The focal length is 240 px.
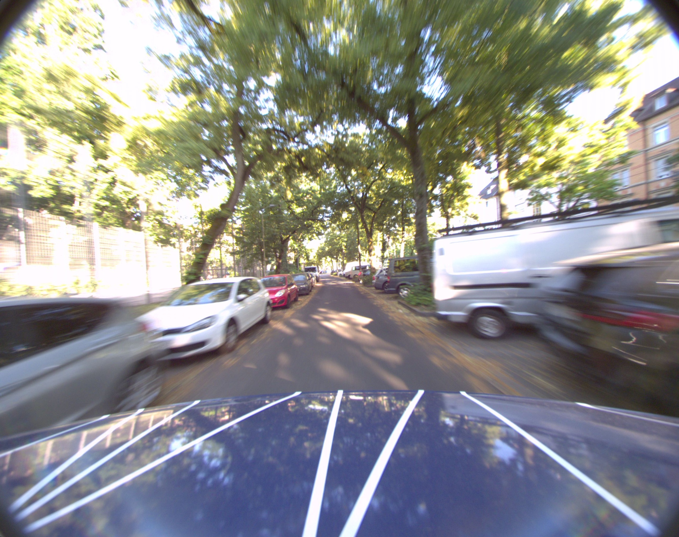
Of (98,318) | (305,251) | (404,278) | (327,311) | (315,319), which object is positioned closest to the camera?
(98,318)

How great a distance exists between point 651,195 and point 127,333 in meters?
42.7

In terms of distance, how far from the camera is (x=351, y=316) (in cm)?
834

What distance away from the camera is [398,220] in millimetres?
28231

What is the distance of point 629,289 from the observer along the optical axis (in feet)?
6.66

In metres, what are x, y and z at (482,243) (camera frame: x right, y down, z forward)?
(2.70, -0.54, 4.55)

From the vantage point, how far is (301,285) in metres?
14.8

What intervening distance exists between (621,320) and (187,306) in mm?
6725

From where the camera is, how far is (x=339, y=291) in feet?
57.1

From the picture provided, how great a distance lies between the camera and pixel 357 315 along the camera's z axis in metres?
8.41

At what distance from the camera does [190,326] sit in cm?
425

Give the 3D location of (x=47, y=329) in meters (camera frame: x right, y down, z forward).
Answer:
(-2.55, 0.50, 2.07)

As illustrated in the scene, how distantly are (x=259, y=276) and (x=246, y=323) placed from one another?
77.7 ft

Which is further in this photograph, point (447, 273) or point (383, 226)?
point (383, 226)

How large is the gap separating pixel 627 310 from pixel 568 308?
50 centimetres

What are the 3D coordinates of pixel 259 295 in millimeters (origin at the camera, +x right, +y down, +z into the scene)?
(-2443, 715, 7159)

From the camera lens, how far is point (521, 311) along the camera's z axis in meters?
4.22

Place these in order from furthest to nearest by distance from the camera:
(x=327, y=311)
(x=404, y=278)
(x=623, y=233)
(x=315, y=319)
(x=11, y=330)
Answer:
1. (x=404, y=278)
2. (x=327, y=311)
3. (x=315, y=319)
4. (x=623, y=233)
5. (x=11, y=330)

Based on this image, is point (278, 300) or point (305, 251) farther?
point (305, 251)

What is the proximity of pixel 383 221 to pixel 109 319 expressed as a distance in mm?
29423

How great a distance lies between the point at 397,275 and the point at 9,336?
10.3m

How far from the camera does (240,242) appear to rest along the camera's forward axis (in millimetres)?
21358

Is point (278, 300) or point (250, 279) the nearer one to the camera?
point (278, 300)
